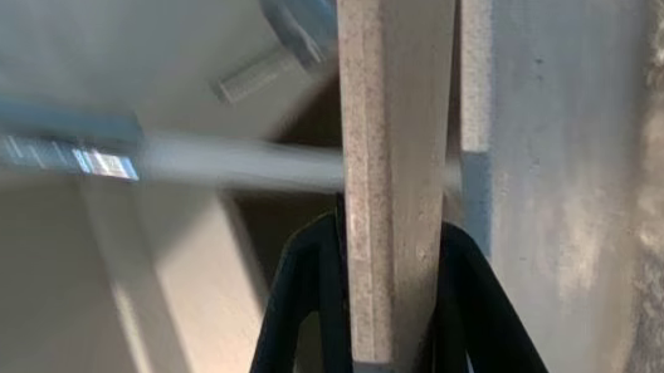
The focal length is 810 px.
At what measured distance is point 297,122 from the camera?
2.091 feet

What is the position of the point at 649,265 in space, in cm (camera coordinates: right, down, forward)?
(24.4, 6.2, 63.2)

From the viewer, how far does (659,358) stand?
2.077ft

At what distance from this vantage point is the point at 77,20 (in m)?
0.600

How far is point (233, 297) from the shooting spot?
27.89 inches

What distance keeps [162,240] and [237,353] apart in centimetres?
15.6

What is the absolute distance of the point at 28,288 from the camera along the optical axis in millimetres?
747

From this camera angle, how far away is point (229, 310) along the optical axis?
0.715 meters

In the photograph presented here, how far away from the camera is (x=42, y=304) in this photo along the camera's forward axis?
0.749m

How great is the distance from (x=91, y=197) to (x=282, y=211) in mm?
222

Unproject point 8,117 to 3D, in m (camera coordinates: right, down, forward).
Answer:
(-0.115, -0.024, 0.288)

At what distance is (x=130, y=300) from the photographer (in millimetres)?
794

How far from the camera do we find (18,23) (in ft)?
1.897

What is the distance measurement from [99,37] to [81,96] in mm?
71

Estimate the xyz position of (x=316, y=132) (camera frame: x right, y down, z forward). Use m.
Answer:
(-0.013, -0.042, 0.658)
